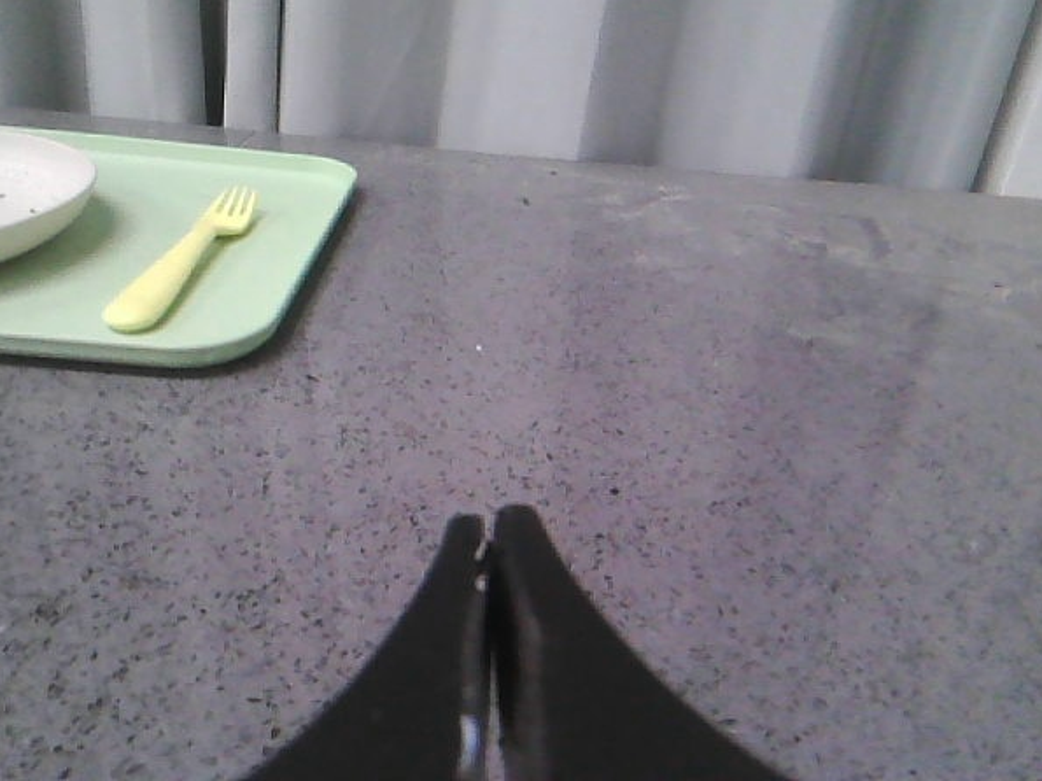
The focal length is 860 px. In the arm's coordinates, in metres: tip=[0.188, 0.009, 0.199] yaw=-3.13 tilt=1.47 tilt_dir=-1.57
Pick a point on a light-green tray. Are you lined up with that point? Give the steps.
Light-green tray: at (37, 303)
Spot straight below the gripper: below the picture
Gap right in the picture: about -0.190 m
Gap up in the picture: about 0.245 m
Picture right, in the arm's axes = (cos(yaw), sin(yaw)) = (cos(-3.13), sin(-3.13)) = (-1.000, -0.012)
Picture up, in the arm's axes = (-sin(yaw), cos(yaw)) = (0.012, -1.000)
Move = gap right * picture right + gap up * picture up = -0.190 * (-1.000, -0.012) + 0.245 * (0.012, -1.000) = (0.193, -0.243) m
Goal = tip + move = (0.188, 0.009) + (0.193, -0.243) = (0.381, -0.234) m
Distance to move = sqrt(0.193^2 + (-0.243)^2) = 0.310 m
Lined up (within 0.02 m)? 0.310 >= 0.02, so no
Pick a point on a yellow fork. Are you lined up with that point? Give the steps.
Yellow fork: at (146, 300)
Spot straight below the gripper: below the picture
Gap right in the picture: about -0.144 m
Gap up in the picture: about 0.244 m
Picture right, in the arm's axes = (cos(yaw), sin(yaw)) = (cos(-3.13), sin(-3.13)) = (-1.000, -0.012)
Picture up, in the arm's axes = (-sin(yaw), cos(yaw)) = (0.012, -1.000)
Move = gap right * picture right + gap up * picture up = -0.144 * (-1.000, -0.012) + 0.244 * (0.012, -1.000) = (0.147, -0.242) m
Goal = tip + move = (0.188, 0.009) + (0.147, -0.242) = (0.335, -0.233) m
Distance to move = sqrt(0.147^2 + (-0.242)^2) = 0.283 m
Lined up (within 0.02 m)? 0.283 >= 0.02, so no
